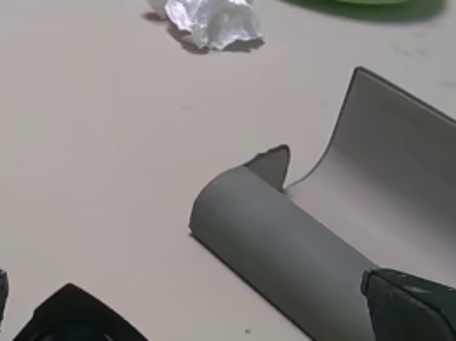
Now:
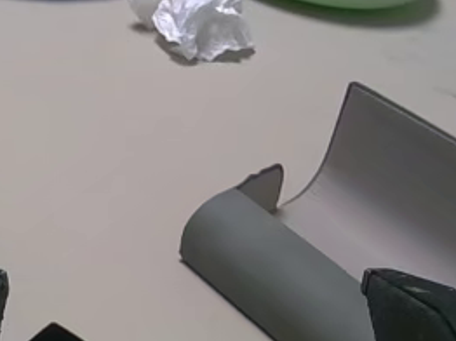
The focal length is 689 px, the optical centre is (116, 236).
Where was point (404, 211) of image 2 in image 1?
[406, 192]
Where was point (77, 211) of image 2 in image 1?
[91, 186]
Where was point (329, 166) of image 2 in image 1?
[335, 148]
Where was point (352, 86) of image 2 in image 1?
[357, 70]
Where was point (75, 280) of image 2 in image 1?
[89, 250]
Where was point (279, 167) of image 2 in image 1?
[285, 148]
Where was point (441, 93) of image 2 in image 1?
[445, 85]
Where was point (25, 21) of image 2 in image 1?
[41, 8]
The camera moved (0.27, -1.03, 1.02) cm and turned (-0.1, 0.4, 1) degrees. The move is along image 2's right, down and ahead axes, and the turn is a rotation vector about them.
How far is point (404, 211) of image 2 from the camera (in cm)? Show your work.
In image 1: (406, 192)
Lens distortion: small
Corrected for the turn = (406, 192) rotated by (0.1, -0.4, -1) degrees = (400, 186)
Disparity in y = 186 - 211 = -25 px
Pixels from centre = 186 - 236 = -50 px
Depth = (focal length * move down - pixels from centre * move ahead) / disparity = (689 * (-1.03) - (-50) * 1.02) / (-25) = (-709.67 - (-51)) / (-25) = -658.67 / (-25) = 26.3 cm
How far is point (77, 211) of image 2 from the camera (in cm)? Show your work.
In image 1: (91, 186)
Lens distortion: small
Corrected for the turn = (91, 186) rotated by (0.1, -0.4, -1) degrees = (85, 185)
Disparity in y = 185 - 211 = -26 px
Pixels from centre = 185 - 236 = -51 px
Depth = (focal length * move down - pixels from centre * move ahead) / disparity = (689 * (-1.03) - (-51) * 1.02) / (-26) = (-709.67 - (-52.02)) / (-26) = -657.65 / (-26) = 25.3 cm
